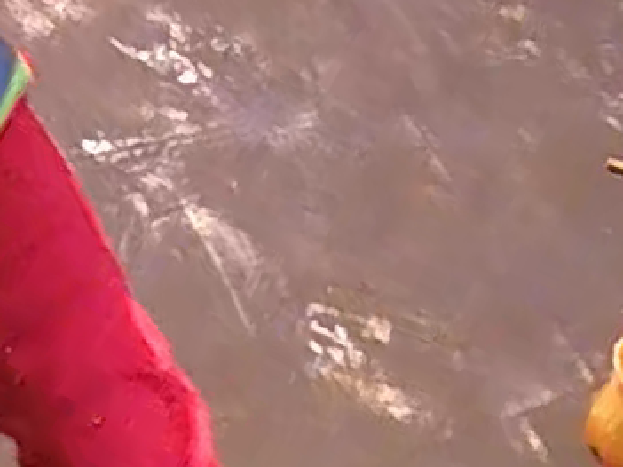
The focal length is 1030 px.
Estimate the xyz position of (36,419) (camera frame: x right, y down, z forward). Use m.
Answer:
(-0.109, 0.074, 0.424)

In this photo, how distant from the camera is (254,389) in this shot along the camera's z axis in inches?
24.18

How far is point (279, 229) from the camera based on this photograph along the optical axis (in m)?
0.70

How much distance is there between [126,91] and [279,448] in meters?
0.33

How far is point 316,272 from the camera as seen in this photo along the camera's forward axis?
2.227ft

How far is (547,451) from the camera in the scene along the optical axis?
595 millimetres

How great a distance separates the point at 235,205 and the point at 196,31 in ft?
0.64

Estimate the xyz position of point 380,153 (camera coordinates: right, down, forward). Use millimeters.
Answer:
(52, -60, 767)

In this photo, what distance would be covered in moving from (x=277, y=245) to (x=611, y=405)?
0.25 m

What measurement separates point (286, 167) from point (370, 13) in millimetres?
217

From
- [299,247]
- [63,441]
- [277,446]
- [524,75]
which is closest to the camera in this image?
[63,441]

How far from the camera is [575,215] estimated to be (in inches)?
29.13

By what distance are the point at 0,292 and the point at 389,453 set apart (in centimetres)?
26.7

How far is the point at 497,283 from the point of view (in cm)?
68.6

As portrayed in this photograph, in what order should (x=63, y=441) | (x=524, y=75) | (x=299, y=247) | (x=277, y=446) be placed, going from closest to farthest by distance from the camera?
(x=63, y=441) < (x=277, y=446) < (x=299, y=247) < (x=524, y=75)

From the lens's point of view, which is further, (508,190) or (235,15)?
(235,15)

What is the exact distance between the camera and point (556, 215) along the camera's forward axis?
0.74 meters

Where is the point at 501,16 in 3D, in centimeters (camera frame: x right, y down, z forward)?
(17.1, -19.5, 90.7)

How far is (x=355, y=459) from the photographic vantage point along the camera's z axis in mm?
592

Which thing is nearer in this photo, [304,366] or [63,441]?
[63,441]

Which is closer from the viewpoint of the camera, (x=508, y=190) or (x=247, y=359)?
(x=247, y=359)

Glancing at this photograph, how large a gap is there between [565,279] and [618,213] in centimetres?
8.7

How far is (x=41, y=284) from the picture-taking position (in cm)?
42.0
